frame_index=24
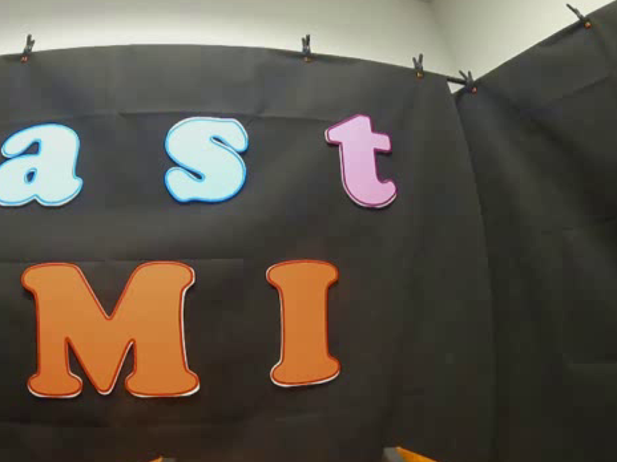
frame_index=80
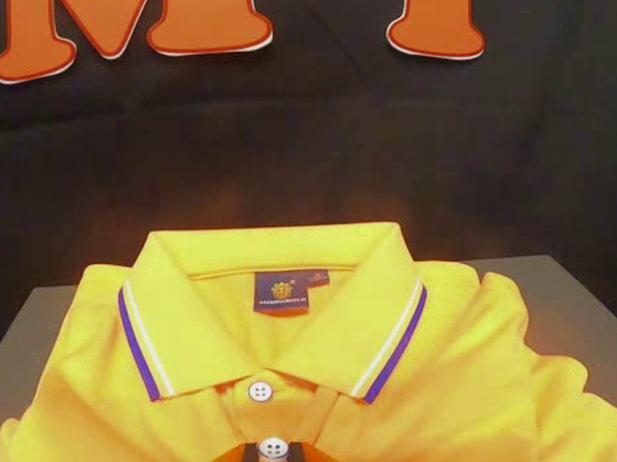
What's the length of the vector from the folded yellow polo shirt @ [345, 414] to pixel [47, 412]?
Around 0.13 metres.
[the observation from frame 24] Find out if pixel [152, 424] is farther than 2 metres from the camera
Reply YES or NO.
NO.
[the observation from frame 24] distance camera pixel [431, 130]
Around 1.29 metres.
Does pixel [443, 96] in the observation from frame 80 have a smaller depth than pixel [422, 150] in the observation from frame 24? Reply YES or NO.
YES.
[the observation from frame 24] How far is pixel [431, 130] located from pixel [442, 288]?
Around 0.56 metres.
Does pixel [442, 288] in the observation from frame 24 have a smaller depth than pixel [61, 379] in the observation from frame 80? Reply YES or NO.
NO.
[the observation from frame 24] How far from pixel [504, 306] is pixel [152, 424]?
Around 0.97 metres.
